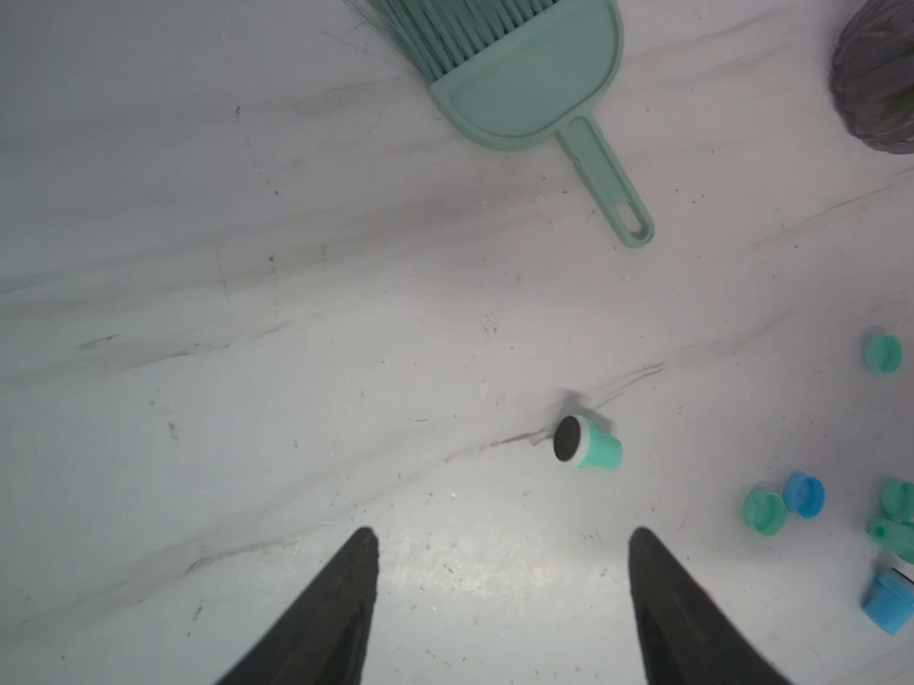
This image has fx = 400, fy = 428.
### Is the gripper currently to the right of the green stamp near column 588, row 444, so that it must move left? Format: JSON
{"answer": false}

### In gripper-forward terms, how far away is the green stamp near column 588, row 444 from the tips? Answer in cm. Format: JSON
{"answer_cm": 9.7}

